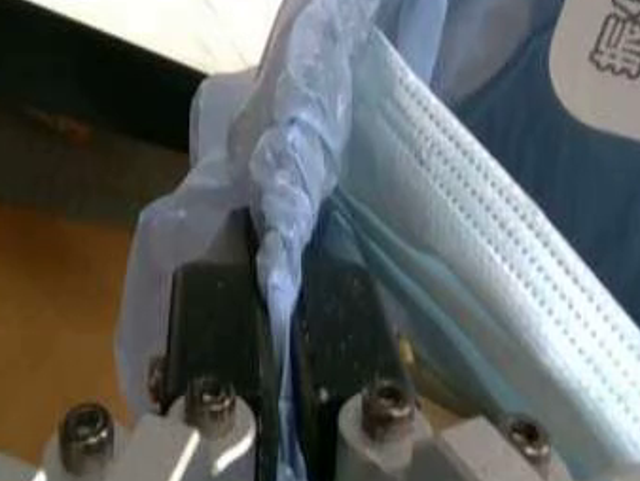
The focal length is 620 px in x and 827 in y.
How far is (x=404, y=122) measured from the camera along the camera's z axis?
5.42 inches

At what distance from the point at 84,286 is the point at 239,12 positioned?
92.9cm

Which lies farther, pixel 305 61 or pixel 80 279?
pixel 80 279

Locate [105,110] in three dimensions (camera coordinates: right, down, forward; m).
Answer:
(-0.081, -0.037, 0.221)

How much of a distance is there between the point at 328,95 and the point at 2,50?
0.420 ft

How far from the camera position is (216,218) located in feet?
0.430

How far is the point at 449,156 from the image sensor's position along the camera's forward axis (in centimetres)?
13.4

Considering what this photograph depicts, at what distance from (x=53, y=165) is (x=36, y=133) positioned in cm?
6.3

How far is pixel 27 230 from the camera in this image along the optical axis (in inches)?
41.75

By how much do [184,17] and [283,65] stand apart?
0.125 m

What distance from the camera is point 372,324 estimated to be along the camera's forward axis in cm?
10.9

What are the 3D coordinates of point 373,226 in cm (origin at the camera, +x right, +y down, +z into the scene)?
(1.2, -0.3, 14.4)

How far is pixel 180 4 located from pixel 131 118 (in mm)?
41

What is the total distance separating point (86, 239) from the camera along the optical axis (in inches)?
45.15

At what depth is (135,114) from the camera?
0.748 feet

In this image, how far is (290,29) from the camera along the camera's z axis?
0.431ft

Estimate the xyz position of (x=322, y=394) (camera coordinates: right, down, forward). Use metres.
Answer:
(0.000, 0.018, 0.096)

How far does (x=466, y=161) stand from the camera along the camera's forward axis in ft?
0.432

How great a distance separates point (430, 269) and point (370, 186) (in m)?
0.019
